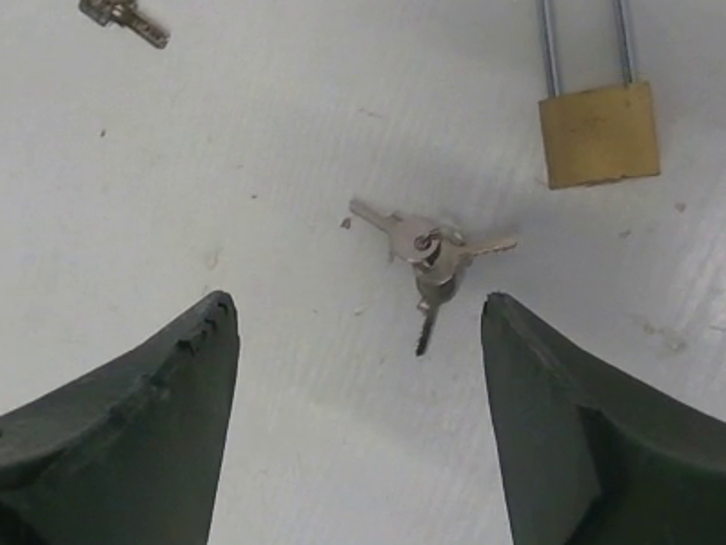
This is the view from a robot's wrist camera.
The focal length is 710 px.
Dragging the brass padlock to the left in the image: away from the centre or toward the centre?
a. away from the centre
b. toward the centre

b.

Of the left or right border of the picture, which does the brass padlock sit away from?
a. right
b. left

b.

